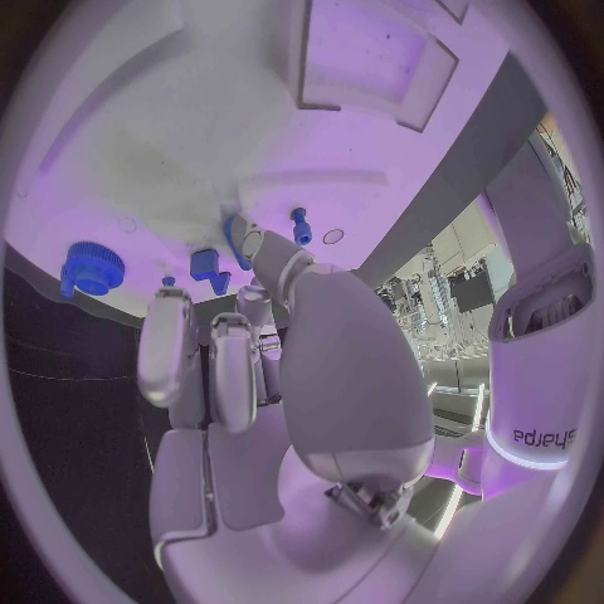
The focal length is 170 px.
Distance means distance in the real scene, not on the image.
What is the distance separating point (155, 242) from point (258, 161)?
0.098m

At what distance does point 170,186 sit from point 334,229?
132 mm

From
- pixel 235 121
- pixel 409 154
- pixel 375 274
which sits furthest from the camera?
pixel 375 274

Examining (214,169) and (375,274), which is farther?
(375,274)

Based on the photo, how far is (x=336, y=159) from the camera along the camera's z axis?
9.0cm

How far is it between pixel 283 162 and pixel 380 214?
0.109 m

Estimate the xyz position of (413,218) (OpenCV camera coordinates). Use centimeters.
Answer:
(13.8, -8.0, 16.5)

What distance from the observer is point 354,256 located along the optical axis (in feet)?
0.714

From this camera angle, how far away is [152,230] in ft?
0.305

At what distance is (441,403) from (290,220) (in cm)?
392.5

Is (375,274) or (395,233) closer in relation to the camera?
(395,233)

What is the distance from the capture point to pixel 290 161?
0.283 ft

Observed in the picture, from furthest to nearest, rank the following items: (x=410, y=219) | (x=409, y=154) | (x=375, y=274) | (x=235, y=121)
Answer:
(x=375, y=274)
(x=410, y=219)
(x=409, y=154)
(x=235, y=121)

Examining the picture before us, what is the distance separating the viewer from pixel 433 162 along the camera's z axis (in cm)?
9.2

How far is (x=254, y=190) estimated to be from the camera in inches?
3.79

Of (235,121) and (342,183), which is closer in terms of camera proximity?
(235,121)

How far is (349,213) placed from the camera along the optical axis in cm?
13.4

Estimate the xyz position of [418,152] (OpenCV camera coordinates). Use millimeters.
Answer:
(87, -86, 85)

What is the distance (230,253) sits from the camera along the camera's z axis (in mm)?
139

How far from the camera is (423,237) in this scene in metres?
0.220

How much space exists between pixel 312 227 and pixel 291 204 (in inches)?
1.26

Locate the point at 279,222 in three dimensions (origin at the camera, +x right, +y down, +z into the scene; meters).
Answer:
(-0.013, -0.049, 0.123)

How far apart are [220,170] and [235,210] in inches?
1.09
